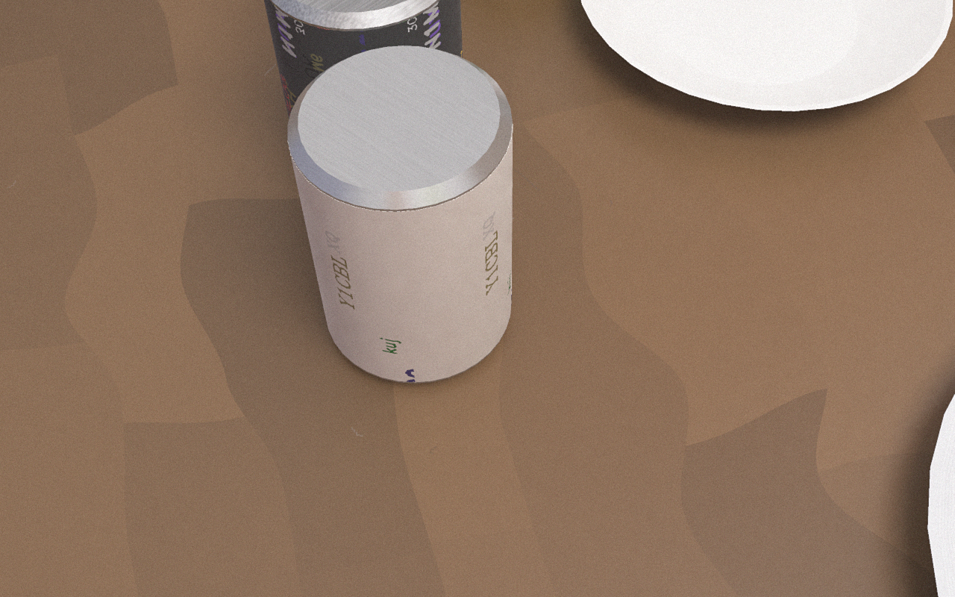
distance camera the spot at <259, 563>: 41.1 cm
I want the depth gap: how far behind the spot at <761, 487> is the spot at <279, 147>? 10.3 cm
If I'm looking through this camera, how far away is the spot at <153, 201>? 50.9 cm
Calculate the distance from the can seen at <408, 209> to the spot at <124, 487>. 15.8 cm
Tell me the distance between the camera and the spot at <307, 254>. 49.1 cm
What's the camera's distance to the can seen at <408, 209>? 36.6 cm
